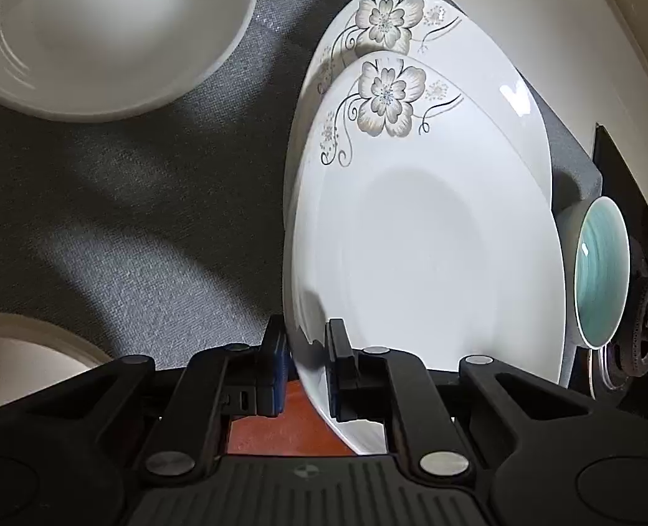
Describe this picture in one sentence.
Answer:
A black gripper reaches toward white floral-patterned dishes on a dark grey cloth, with other pieces of crockery around them.
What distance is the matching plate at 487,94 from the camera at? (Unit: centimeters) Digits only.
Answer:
25.1
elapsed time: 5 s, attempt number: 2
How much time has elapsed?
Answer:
5 seconds
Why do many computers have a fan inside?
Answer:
The fan moves air through the computer to keep its parts from overheating.
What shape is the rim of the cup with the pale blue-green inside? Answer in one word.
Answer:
Round
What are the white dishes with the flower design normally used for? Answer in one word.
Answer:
Serving
